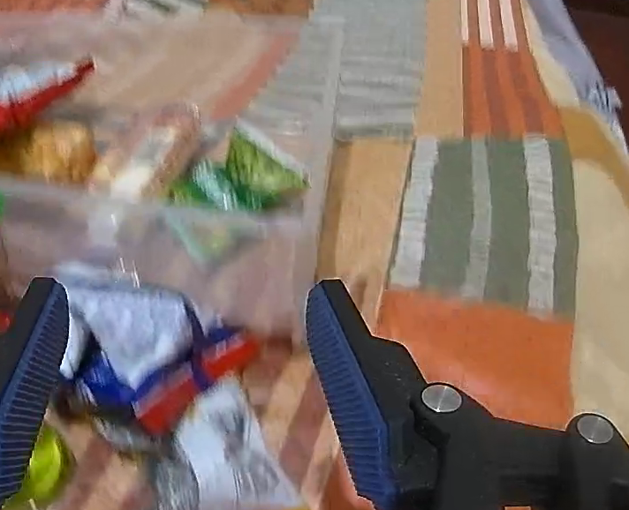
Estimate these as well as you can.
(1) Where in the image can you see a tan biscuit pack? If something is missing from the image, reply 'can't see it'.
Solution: <150, 149>
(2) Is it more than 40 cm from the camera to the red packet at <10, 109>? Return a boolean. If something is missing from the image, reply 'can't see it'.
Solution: false
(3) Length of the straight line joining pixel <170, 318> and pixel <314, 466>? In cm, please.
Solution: Best guess: 8.1 cm.
